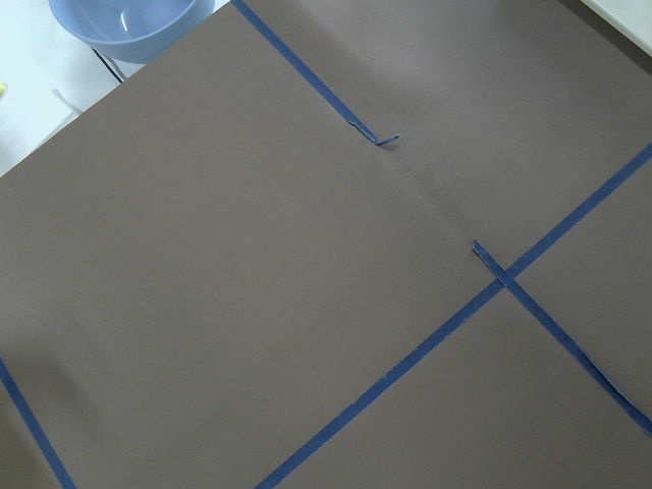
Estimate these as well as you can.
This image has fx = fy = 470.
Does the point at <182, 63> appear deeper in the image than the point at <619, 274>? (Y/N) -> Y
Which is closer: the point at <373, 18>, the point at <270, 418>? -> The point at <270, 418>
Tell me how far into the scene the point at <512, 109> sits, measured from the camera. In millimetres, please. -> About 441 mm
